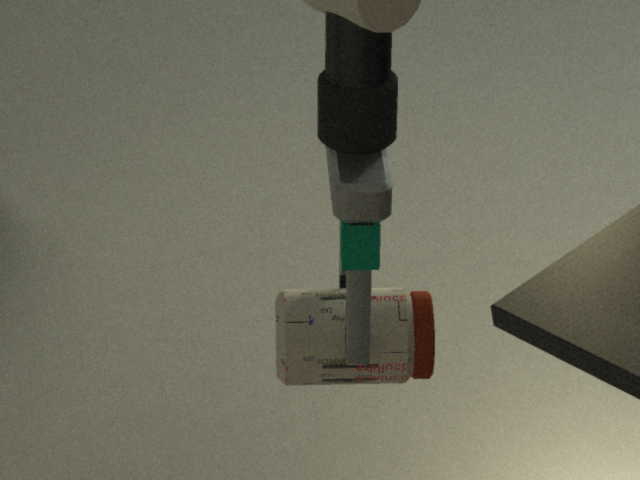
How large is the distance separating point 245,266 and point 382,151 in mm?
2112

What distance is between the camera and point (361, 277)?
1244mm

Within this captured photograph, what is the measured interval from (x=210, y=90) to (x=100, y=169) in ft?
1.149

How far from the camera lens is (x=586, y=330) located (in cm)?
179.9

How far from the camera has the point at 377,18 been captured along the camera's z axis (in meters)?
1.165

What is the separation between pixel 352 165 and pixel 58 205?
8.223ft

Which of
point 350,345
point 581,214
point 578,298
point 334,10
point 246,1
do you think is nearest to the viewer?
point 334,10

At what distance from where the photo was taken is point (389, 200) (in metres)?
1.193

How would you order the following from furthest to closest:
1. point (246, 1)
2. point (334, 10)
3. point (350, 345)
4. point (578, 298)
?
point (246, 1)
point (578, 298)
point (350, 345)
point (334, 10)

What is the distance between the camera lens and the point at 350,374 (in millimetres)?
1301

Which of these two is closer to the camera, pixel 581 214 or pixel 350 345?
pixel 350 345

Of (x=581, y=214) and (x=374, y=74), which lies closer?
(x=374, y=74)

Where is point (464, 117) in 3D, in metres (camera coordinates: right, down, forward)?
(0.294, -0.249, 3.641)

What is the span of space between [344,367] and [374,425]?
5.219ft

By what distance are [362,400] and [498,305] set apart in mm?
1092

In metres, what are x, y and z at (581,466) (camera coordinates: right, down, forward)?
(0.394, 0.341, 2.698)

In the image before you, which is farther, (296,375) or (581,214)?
(581,214)

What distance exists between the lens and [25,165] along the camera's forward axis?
382.3cm

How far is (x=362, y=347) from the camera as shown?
1.272 metres

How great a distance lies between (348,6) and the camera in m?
1.160

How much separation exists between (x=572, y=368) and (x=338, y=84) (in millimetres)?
1766

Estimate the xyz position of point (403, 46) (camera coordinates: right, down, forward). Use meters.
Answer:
(0.184, -0.427, 3.953)

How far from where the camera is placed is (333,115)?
121.2 cm
